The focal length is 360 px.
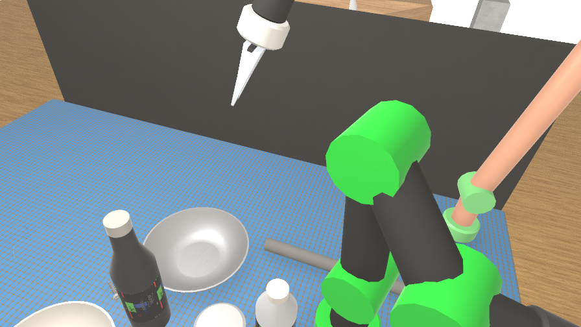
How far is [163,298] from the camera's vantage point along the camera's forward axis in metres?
0.54

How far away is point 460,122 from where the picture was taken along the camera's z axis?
2.550ft

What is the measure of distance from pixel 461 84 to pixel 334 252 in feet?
1.38

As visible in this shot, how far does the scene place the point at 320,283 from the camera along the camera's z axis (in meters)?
0.65

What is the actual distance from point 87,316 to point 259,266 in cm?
27.9

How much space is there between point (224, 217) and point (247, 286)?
0.14 meters

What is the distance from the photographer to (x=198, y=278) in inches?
25.22

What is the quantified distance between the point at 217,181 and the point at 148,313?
1.187 feet

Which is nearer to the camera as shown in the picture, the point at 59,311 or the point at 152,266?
the point at 152,266

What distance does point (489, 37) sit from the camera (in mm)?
665

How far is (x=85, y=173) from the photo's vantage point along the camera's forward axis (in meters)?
0.84

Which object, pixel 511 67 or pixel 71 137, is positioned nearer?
pixel 511 67

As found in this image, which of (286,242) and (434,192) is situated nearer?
(286,242)

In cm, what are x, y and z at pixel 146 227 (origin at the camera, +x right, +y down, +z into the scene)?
(-28.8, 12.8, 72.8)

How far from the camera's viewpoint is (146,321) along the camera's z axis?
53.8 cm

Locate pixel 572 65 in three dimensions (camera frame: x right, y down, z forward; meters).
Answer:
(0.402, -0.139, 0.519)

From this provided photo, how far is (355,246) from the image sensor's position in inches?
16.79

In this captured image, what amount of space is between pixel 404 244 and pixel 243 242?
1.291 feet

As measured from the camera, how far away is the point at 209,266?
661 millimetres

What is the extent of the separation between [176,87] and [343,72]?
1.496 ft

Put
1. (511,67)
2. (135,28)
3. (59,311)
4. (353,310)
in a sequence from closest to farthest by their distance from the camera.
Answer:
(353,310)
(59,311)
(511,67)
(135,28)

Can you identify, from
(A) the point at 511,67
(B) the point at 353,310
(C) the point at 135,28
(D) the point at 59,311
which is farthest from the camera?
(C) the point at 135,28

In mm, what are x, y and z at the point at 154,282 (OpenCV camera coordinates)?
(-190, 165, 506)
